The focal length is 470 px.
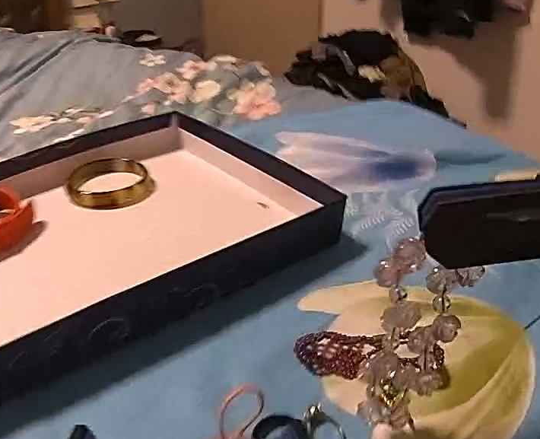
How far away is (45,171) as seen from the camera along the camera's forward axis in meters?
0.317

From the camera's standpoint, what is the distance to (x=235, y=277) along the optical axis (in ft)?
0.752

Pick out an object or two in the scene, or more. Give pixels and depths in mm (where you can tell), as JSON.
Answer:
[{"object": "pink hair tie", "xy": [234, 435]}, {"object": "clear crystal bead bracelet", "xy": [409, 332]}, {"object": "gold bangle", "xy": [109, 184]}, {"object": "silver ring", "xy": [325, 431]}, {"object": "dark blue tray", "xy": [235, 265], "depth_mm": 225}, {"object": "purple bead bracelet", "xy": [337, 351]}]

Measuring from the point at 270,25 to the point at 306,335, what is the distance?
7.466 ft

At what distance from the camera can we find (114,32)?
7.118ft

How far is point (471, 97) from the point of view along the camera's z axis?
1.580 metres

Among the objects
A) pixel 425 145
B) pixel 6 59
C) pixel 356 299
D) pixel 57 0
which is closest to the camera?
pixel 356 299

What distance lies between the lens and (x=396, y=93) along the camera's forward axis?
1.624 meters

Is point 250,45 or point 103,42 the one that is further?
point 250,45

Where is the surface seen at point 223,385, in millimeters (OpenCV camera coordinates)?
(-18, 69, 185)

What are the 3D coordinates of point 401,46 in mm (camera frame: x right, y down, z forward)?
(539, -702, 1735)

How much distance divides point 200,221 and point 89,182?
10.1cm

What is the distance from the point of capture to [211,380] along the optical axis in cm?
18.7

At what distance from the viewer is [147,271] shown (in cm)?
24.7

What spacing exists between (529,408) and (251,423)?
13.3 cm

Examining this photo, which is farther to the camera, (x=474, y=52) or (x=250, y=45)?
(x=250, y=45)

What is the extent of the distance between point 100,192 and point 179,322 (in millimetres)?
146

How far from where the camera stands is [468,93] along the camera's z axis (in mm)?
1584
